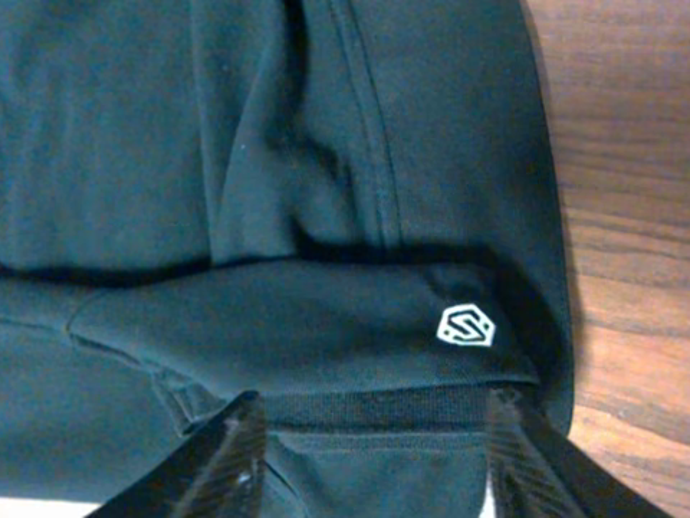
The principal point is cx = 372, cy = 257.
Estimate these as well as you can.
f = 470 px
Please report the offset of the white logo from the fingertips as a signed x, y, z triple in inches along the camera axes x right, y up, z backward.
(1.3, 0.4, -2.6)

